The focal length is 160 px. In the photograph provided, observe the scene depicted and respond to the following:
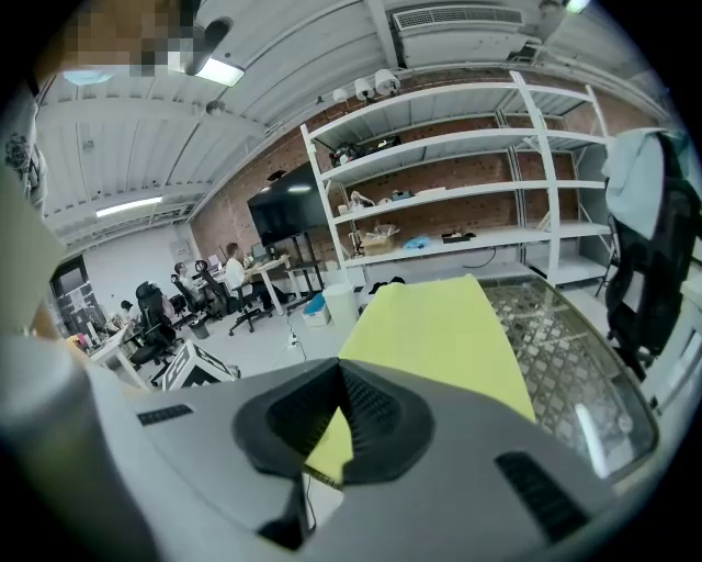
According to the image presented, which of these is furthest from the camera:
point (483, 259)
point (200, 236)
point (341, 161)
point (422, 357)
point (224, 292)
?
point (200, 236)

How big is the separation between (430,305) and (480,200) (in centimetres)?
180.3

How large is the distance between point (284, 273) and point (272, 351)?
1.474m

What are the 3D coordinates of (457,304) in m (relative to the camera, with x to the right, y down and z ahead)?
(0.331, 0.068, 0.412)

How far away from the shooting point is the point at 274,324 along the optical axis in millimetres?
2086

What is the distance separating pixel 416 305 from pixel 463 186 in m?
1.786

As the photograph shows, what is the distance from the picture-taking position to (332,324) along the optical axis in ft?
5.708

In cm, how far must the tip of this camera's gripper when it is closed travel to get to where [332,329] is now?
161.2

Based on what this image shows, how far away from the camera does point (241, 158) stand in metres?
2.128

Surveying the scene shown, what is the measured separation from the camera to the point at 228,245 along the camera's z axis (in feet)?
6.422

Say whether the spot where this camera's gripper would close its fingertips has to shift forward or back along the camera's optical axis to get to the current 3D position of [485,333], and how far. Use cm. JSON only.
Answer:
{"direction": "forward", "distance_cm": 18.1}

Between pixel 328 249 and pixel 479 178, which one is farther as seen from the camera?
pixel 328 249

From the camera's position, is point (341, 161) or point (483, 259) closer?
point (341, 161)

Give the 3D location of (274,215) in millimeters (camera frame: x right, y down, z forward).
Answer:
(-832, -816, 1919)

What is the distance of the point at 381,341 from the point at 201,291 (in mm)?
3501

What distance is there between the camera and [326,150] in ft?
5.802

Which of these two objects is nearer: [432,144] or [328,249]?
[432,144]

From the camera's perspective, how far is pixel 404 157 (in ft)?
4.046

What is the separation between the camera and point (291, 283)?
9.053ft

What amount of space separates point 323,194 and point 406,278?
4.127 feet

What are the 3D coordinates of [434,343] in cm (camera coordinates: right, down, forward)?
(20.6, 13.7, 32.4)

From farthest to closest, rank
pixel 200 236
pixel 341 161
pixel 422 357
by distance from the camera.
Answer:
pixel 200 236
pixel 341 161
pixel 422 357

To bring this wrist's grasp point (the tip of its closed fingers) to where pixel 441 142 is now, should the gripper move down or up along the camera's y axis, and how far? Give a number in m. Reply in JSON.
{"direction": "up", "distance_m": 1.069}

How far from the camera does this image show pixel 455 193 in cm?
100.3

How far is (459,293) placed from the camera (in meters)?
0.456

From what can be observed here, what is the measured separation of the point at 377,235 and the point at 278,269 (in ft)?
6.248

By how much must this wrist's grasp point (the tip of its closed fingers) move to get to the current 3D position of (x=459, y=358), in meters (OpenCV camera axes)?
(0.236, 0.098, 0.159)
